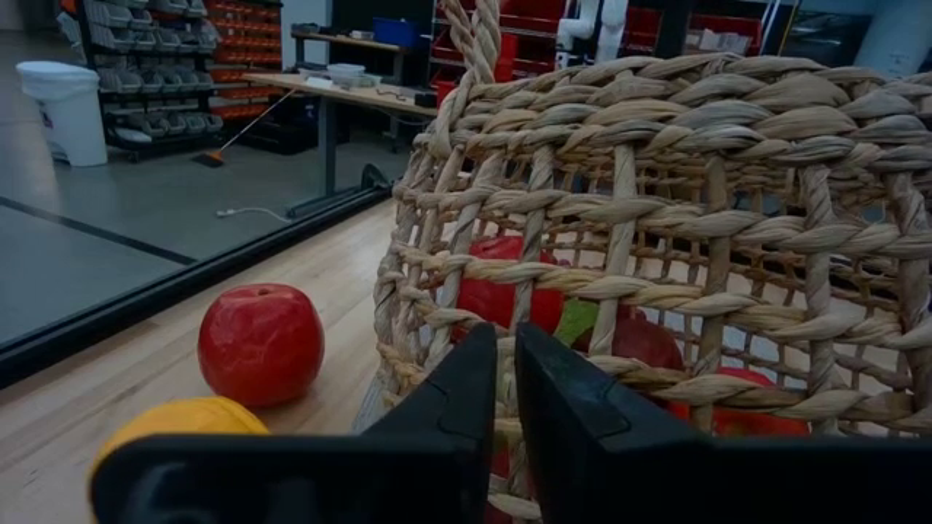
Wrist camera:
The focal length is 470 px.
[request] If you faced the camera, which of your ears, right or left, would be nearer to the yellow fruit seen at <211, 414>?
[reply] Right
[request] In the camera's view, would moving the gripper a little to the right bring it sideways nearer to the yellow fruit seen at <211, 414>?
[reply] No
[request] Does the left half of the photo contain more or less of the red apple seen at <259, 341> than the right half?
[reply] More
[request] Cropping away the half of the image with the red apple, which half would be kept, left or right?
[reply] Right
